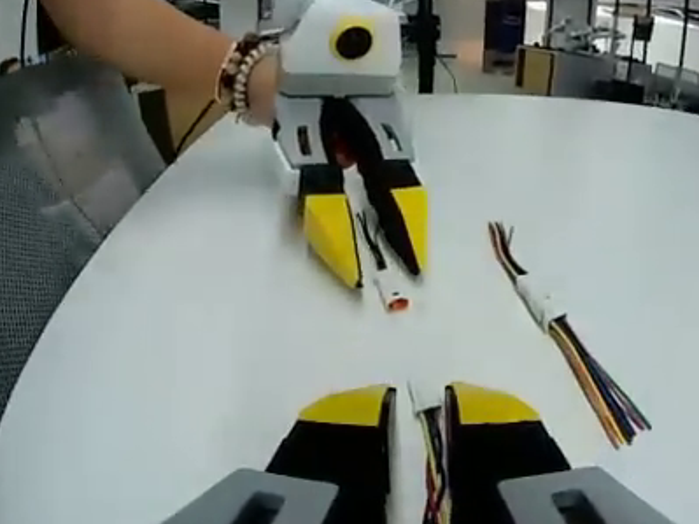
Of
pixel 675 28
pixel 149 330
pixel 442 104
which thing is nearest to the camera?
pixel 149 330

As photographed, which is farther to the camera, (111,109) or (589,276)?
(111,109)

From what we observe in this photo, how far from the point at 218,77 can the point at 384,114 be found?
14.5 centimetres

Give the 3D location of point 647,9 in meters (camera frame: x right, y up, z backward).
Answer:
(4.502, 3.926, -3.334)

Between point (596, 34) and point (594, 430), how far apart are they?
5804 mm

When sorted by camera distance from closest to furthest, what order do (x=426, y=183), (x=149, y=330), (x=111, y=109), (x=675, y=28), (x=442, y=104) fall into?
(x=149, y=330)
(x=426, y=183)
(x=111, y=109)
(x=442, y=104)
(x=675, y=28)

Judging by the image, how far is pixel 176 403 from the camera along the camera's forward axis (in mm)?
137

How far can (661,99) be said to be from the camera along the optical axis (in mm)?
3271

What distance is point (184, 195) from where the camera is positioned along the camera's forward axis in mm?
312

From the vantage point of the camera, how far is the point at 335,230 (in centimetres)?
18.4

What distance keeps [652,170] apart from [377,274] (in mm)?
344

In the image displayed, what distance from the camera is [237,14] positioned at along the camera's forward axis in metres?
4.86

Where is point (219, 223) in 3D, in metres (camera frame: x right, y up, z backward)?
(-0.096, 0.026, -0.262)

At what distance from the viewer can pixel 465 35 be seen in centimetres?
475.7

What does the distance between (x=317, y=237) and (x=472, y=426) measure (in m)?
0.13

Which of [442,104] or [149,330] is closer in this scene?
[149,330]

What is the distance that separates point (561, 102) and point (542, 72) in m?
4.65

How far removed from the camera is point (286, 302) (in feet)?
0.61

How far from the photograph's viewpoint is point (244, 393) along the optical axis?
0.14m

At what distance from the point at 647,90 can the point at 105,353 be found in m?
5.67

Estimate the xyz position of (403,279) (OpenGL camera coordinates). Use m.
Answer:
(0.028, -0.009, -0.194)

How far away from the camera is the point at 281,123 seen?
217 millimetres
